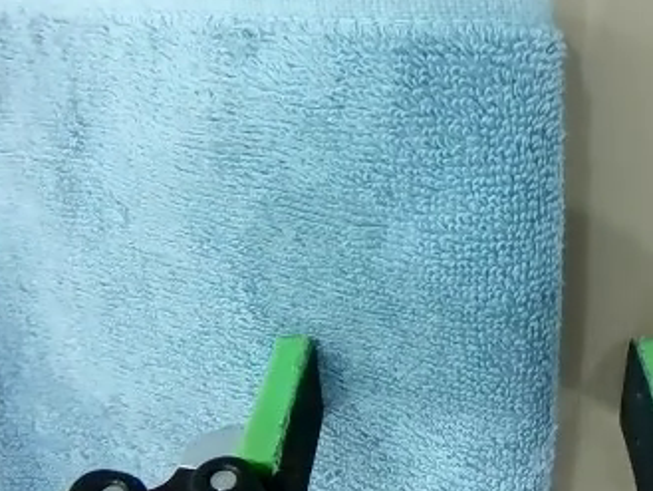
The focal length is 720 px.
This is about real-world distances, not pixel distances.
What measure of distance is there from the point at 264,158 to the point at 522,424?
7.3 cm

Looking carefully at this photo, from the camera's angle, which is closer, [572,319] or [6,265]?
[572,319]

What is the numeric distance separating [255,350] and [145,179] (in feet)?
0.141

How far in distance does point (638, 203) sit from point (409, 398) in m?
0.060

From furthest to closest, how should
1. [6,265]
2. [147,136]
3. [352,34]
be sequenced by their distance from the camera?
[6,265] → [147,136] → [352,34]

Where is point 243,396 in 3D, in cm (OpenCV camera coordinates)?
(-1.9, 3.4, 15.9)

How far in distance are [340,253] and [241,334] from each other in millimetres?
31

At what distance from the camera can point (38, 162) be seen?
0.554 feet

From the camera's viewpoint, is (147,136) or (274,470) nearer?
(274,470)

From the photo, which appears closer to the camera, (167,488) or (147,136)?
(167,488)

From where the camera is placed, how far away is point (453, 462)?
0.143m

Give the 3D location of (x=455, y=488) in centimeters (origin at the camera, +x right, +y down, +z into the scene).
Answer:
(2.6, 5.1, 14.4)

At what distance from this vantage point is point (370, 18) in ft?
0.410

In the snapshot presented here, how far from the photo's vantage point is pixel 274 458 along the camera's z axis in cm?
11.1

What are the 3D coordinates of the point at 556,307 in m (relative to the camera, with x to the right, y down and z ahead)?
(0.043, 0.012, 0.130)

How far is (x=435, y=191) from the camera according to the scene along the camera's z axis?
130mm

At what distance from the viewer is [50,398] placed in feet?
0.598

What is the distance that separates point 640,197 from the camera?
0.132 metres

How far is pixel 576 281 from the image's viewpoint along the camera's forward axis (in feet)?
0.470

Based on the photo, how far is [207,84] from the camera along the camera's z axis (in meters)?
0.137

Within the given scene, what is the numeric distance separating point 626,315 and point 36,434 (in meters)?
0.153

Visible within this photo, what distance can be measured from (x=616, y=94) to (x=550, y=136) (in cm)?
1.9

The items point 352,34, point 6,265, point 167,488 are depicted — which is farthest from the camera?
point 6,265
